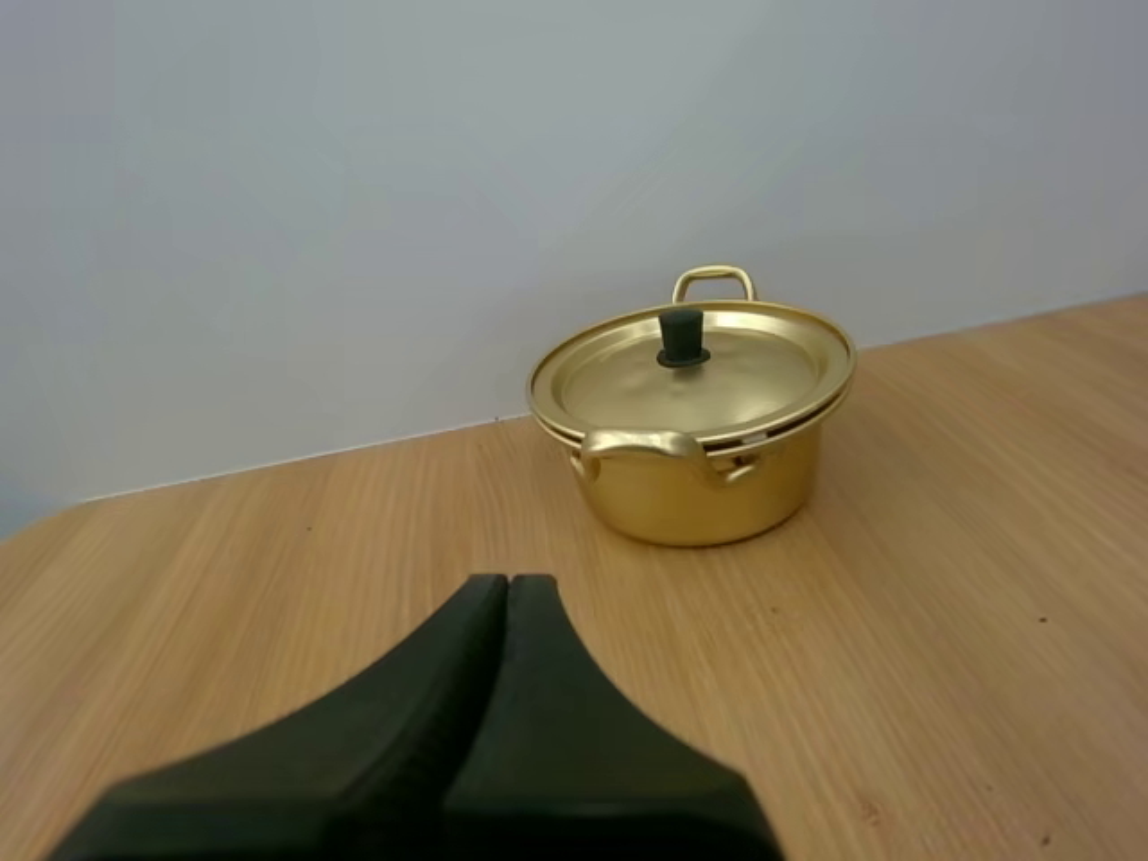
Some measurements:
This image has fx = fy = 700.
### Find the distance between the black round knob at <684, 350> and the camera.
35.9 centimeters

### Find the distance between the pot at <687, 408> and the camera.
32.8 centimeters

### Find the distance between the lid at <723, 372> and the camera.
35.3 centimeters

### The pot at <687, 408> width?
16.2 centimeters

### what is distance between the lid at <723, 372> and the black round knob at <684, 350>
2.3 centimeters

